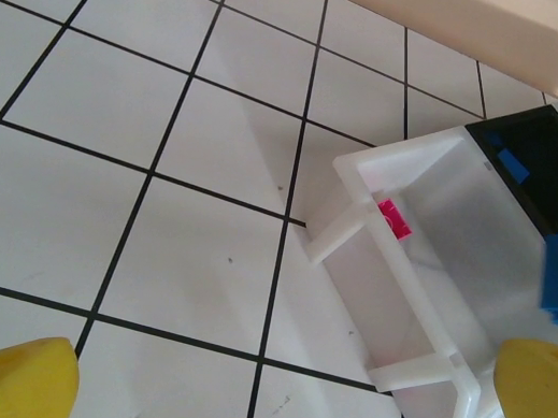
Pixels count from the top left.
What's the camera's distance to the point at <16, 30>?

30.2 cm.

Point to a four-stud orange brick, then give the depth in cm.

No four-stud orange brick visible.

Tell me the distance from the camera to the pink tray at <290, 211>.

Pink tray not visible.

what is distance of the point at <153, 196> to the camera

28.0 cm.

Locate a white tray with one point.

<399, 147>

